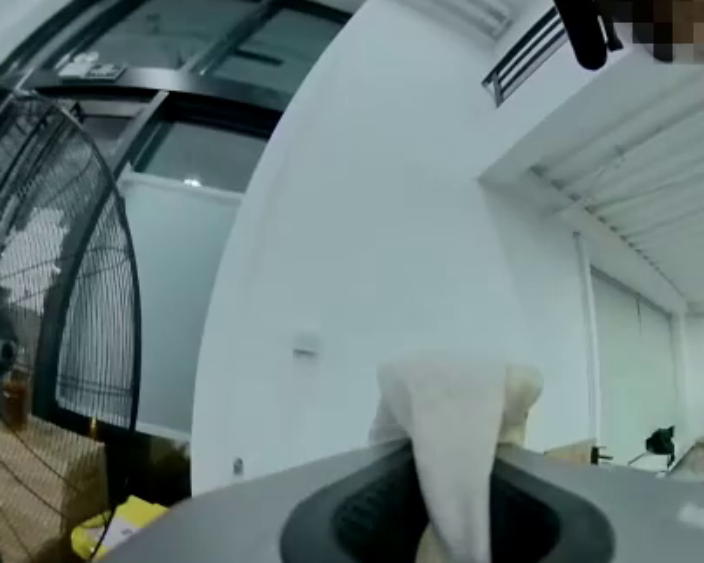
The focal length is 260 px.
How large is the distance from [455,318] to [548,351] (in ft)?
2.38

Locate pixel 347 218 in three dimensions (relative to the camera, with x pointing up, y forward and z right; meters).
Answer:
(0.277, 1.183, -0.024)

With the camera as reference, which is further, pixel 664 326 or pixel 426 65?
pixel 664 326

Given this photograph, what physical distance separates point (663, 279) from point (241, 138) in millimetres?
4881

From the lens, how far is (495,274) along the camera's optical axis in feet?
4.26

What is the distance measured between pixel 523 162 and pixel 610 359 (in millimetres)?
2046

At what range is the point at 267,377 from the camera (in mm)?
938

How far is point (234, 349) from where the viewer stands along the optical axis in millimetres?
938

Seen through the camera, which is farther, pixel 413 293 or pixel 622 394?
pixel 622 394

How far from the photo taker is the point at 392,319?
1.10m

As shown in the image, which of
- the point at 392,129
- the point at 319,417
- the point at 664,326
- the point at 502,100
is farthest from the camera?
the point at 664,326

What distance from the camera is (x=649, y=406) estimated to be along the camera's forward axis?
5.212ft

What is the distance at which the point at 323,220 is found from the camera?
115.6 centimetres

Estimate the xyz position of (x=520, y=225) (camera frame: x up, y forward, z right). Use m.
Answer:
(0.399, 1.475, 1.075)

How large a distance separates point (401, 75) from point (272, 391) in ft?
6.58

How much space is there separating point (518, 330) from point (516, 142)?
1.06m

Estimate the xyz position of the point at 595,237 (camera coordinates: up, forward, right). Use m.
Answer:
(0.456, 1.652, 2.070)

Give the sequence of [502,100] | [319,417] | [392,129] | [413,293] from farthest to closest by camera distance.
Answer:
[502,100] > [392,129] > [413,293] > [319,417]

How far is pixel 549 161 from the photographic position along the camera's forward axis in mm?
1415

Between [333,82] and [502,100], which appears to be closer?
[333,82]

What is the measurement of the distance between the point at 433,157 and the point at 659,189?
1.85 metres

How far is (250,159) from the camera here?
163.0 centimetres

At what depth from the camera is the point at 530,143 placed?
44.64 inches
